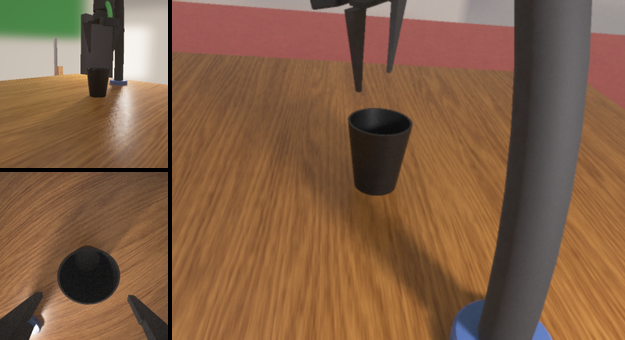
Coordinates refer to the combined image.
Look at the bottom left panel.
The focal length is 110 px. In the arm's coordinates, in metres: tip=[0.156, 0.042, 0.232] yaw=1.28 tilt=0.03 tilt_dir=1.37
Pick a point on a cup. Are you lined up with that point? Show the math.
Cup: pixel (88, 275)
Where the gripper would land: (84, 255)
Gap right in the image ≈ 0.009 m
Gap up in the image ≈ -0.037 m
Image right, in the arm's axes = (cos(yaw), sin(yaw)) = (cos(1.28), sin(1.28)) = (0.287, 0.958)
Image up, in the arm's axes = (-sin(yaw), cos(yaw)) = (-0.958, 0.287)
Move = gap right × image right + gap up × image up = 0.009 × (0.287, 0.958) + (-0.037) × (-0.958, 0.287) = (0.038, -0.002) m
Target = tip + move = (0.156, 0.042) + (0.038, -0.002) = (0.194, 0.040) m
Length of the move = √(0.038² + (-0.002)²) = 0.038 m
Lined up (within 0.02 m)? 0.038 ≥ 0.02, so no
